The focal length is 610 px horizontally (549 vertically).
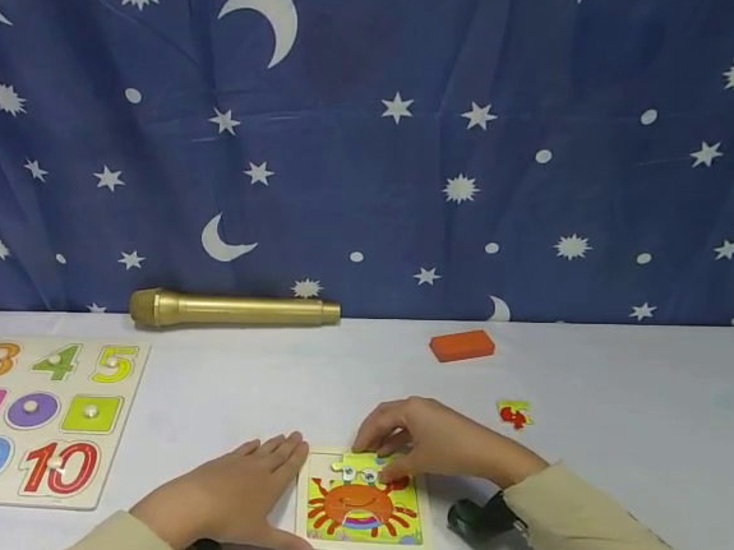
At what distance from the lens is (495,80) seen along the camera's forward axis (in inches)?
21.85

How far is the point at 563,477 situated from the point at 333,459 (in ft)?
0.63

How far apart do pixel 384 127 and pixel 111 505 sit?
1.415 feet

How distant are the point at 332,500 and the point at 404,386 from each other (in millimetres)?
163

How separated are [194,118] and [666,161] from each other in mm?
436

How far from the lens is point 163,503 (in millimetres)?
384

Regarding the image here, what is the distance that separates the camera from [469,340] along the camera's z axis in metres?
0.68

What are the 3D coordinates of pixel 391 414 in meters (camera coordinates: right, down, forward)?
(0.020, 0.130, 0.511)

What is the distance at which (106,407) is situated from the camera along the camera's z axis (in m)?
0.54

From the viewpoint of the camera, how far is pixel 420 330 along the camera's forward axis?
699mm

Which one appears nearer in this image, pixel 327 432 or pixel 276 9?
pixel 276 9

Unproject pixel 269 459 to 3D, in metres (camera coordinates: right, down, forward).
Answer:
(-0.080, 0.173, 0.493)

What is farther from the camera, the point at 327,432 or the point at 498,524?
the point at 327,432

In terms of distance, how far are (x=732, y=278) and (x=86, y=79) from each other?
2.268 ft

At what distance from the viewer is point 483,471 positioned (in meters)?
0.47

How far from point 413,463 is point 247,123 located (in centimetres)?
35.5

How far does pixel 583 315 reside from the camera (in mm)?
747

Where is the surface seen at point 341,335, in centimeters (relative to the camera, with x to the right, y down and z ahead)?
(-2.9, 7.5, 68.4)

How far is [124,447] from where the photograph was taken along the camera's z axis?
1.678 feet

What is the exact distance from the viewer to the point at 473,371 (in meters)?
0.64
